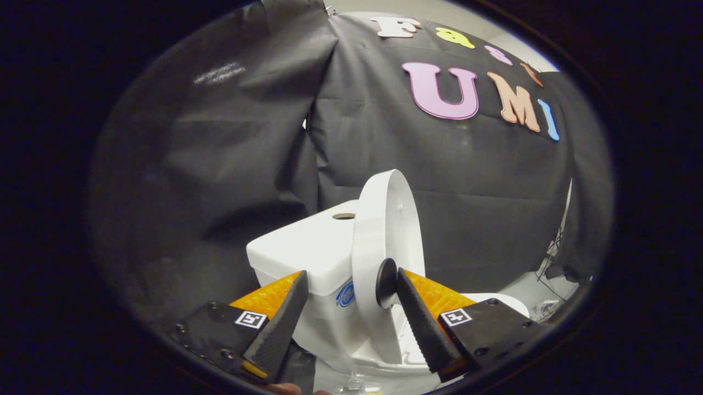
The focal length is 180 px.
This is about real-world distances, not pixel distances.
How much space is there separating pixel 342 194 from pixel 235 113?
17.49 inches

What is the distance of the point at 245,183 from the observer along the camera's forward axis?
0.264m

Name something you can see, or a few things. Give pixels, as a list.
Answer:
- white toilet tank [307,253]

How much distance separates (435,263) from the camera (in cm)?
65.1

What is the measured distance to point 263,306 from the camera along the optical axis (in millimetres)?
82

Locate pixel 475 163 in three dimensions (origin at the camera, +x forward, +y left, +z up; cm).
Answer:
(53.3, -43.3, 17.0)

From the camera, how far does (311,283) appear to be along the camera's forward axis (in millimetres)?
146

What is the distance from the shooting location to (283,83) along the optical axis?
0.327 metres

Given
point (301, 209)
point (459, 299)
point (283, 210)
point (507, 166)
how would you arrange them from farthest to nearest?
point (507, 166), point (301, 209), point (283, 210), point (459, 299)

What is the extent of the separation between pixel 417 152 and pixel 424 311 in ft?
1.915

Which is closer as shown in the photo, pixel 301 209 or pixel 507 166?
pixel 301 209

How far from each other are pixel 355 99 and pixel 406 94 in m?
0.190

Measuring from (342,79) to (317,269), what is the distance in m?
0.716

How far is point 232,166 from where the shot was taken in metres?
0.239

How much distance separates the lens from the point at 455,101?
19.02 inches

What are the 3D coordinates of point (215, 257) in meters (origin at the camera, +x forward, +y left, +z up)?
(0.199, 0.213, -0.092)

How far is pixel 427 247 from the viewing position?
2.100 ft
